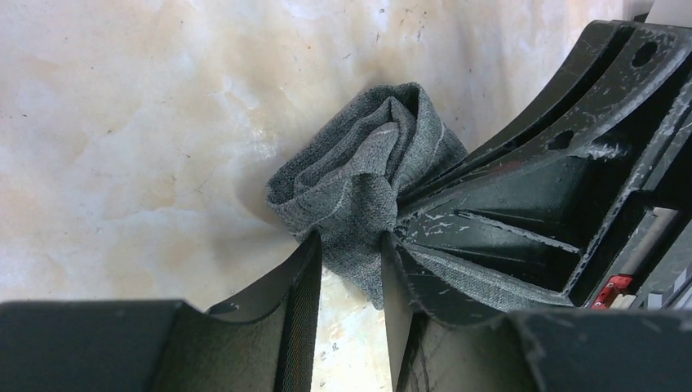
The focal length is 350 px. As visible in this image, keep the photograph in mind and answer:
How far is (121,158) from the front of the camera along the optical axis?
115mm

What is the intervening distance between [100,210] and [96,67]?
1.78 inches

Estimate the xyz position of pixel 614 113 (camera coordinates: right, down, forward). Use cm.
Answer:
(8.3, -2.6, 11.0)

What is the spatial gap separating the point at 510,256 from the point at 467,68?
108 mm

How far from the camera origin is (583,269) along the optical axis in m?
0.136

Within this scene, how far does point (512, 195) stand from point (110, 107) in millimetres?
147

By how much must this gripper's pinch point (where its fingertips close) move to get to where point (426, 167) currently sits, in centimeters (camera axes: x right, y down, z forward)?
(3.3, -3.2, 0.7)

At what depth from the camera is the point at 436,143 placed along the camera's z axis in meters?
0.158

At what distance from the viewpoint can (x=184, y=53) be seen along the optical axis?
121 millimetres

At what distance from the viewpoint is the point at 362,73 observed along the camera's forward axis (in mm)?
161

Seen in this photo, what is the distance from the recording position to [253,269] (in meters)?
0.145

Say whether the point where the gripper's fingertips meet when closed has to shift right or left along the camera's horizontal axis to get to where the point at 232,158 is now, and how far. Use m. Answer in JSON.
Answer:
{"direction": "left", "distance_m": 0.046}

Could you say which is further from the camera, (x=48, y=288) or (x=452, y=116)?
(x=452, y=116)

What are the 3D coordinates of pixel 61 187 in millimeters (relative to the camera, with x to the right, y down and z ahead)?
(-90, -3, 108)

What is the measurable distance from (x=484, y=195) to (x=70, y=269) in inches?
5.86

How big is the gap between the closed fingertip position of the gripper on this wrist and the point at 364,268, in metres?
0.012

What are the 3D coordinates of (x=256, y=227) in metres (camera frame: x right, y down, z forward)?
(-0.039, 0.013, 0.144)

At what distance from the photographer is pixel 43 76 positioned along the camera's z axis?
103mm

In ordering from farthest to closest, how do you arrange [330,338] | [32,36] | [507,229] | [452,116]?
[452,116], [330,338], [507,229], [32,36]

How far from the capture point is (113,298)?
0.119 m

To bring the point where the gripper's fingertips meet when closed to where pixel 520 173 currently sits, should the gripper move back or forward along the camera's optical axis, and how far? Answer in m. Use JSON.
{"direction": "back", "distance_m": 0.020}

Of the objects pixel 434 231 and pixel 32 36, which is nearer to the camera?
pixel 32 36

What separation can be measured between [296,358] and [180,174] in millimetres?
81

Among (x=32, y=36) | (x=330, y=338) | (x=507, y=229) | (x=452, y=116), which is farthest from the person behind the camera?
(x=452, y=116)

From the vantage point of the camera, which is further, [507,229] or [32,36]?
[507,229]

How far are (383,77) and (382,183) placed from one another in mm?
59

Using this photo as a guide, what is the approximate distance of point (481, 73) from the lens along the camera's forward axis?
0.204 metres
